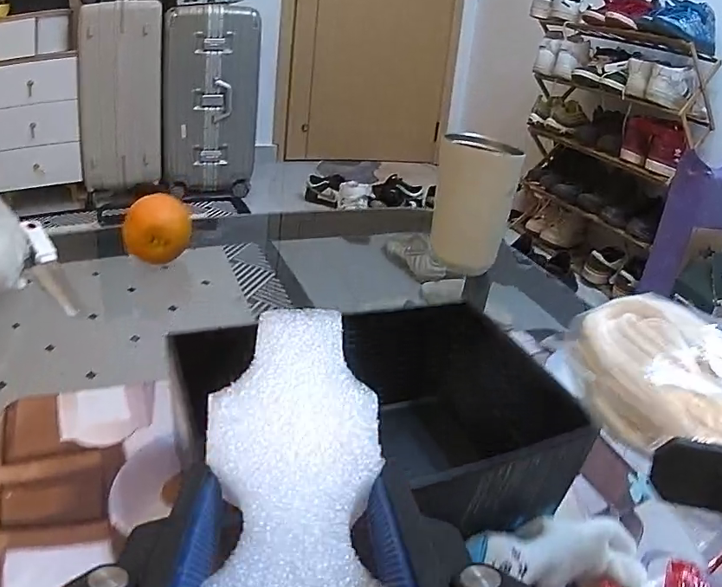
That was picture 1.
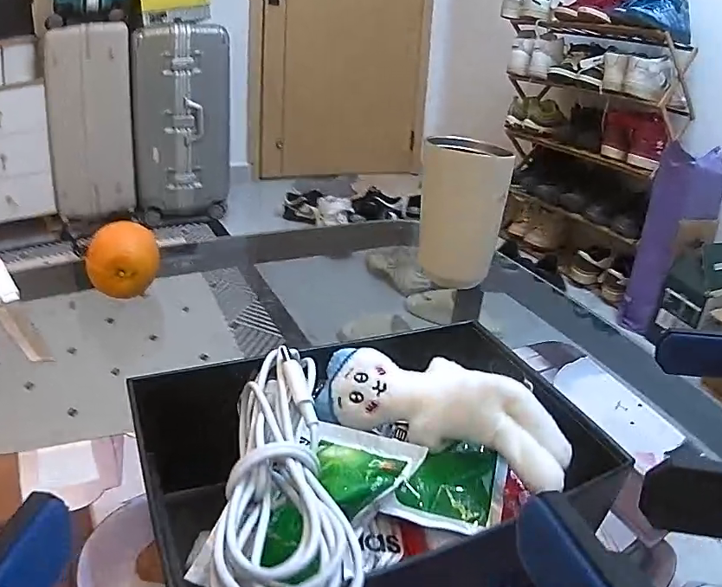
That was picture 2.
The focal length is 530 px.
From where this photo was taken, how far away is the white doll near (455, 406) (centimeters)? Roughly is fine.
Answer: Close to 21 cm.
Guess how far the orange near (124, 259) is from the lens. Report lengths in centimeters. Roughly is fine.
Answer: I'd say 39 cm.
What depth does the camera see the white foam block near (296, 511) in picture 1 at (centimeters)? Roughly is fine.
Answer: Roughly 10 cm.
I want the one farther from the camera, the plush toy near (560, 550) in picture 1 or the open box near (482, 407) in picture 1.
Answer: Looks like the open box.
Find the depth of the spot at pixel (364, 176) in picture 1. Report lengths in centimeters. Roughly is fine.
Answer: The camera is 239 cm from the spot at pixel (364, 176) in picture 1.
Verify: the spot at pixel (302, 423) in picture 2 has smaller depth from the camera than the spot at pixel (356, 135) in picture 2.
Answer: Yes
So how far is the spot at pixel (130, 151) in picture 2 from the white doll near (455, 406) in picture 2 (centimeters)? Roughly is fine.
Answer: About 179 cm apart.
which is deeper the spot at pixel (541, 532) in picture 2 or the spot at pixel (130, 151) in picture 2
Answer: The spot at pixel (130, 151) in picture 2 is farther.
